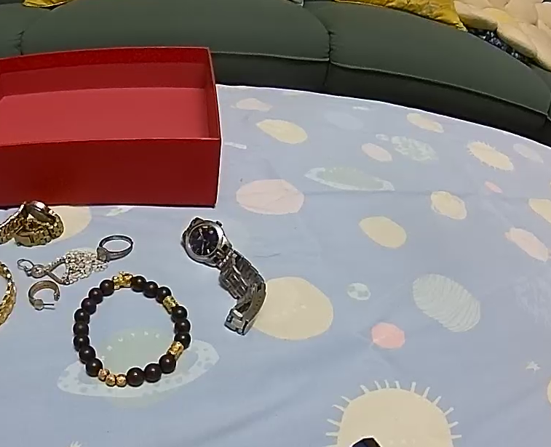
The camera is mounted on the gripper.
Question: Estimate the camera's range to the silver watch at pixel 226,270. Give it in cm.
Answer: 24.7 cm

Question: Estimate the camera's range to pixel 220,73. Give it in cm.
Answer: 97.7 cm

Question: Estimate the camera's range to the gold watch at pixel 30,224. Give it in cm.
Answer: 24.7 cm

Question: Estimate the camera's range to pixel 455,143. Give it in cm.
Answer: 48.0 cm

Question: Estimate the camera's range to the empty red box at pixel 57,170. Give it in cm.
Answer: 26.2 cm

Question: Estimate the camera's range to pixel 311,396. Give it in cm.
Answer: 19.3 cm

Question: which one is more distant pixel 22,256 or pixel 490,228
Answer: pixel 490,228

